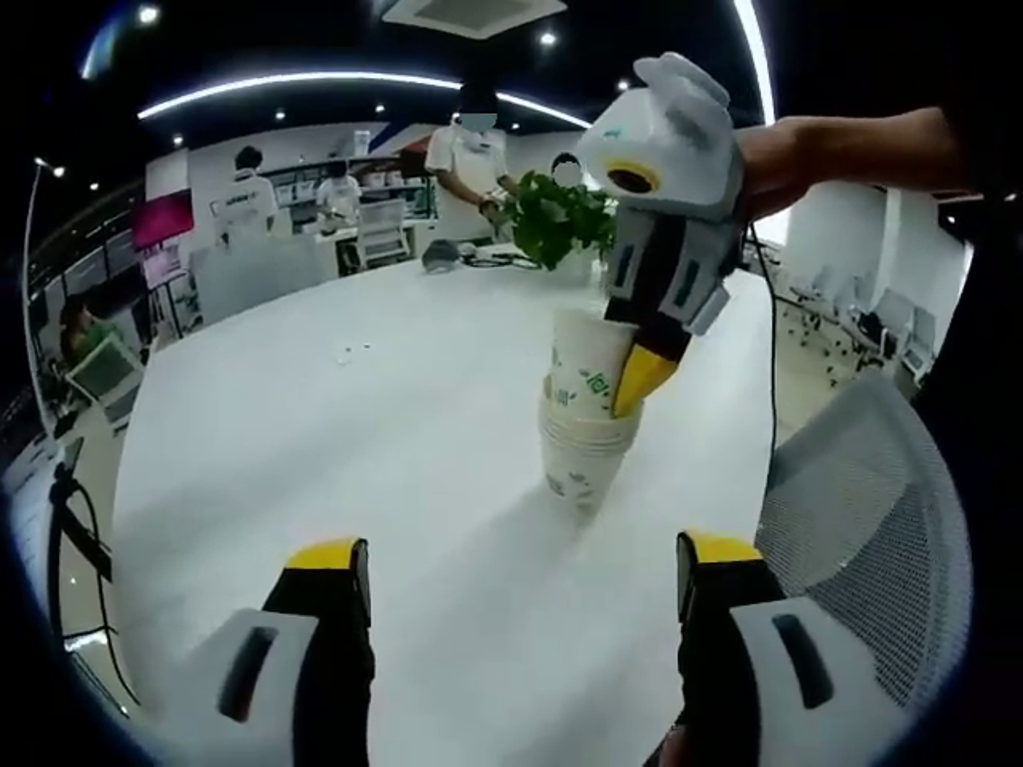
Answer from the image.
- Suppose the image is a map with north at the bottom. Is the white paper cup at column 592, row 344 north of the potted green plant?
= yes
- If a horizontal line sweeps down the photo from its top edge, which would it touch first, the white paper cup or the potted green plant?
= the potted green plant
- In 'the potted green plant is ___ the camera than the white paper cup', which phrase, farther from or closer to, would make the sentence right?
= farther from
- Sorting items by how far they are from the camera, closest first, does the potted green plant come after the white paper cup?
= yes
